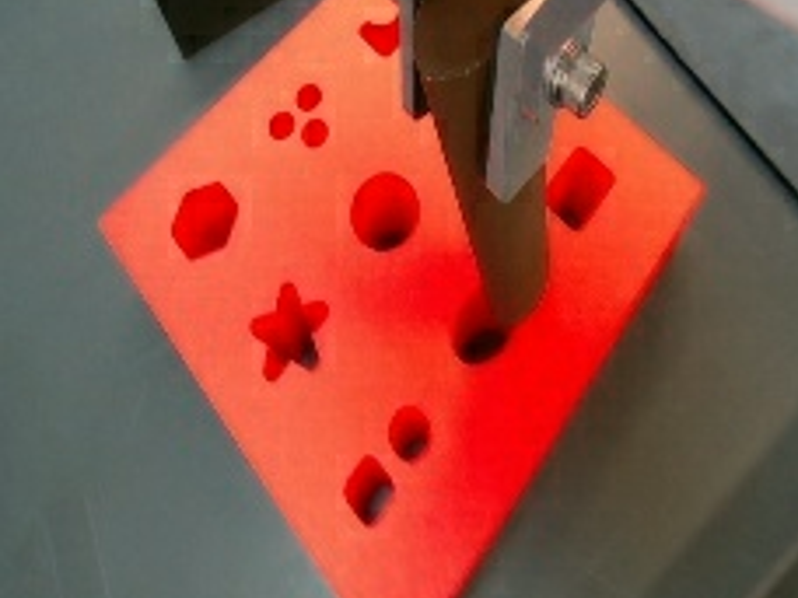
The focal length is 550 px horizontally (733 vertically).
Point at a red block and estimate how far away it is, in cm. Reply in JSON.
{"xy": [376, 396], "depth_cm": 25.0}
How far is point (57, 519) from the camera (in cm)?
28.3
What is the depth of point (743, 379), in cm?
29.6
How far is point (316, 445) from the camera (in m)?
0.243
